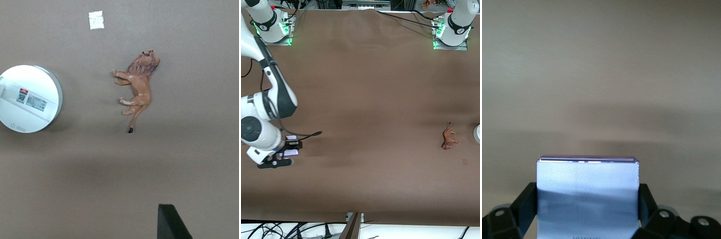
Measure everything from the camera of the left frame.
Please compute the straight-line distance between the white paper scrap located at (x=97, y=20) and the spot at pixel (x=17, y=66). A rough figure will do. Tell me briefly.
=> About 6 inches.
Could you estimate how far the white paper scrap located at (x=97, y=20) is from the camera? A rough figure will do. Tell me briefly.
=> The depth is 20 inches.
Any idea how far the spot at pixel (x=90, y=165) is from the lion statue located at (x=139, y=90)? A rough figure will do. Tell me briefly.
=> Roughly 6 inches.
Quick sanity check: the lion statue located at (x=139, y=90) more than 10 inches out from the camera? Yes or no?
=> Yes.
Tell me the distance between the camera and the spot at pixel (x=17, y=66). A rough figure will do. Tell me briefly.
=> It's 20 inches away.
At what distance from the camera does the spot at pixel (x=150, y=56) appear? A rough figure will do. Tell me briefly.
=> Around 20 inches.
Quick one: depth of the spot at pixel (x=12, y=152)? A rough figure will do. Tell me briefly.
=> Roughly 22 inches.
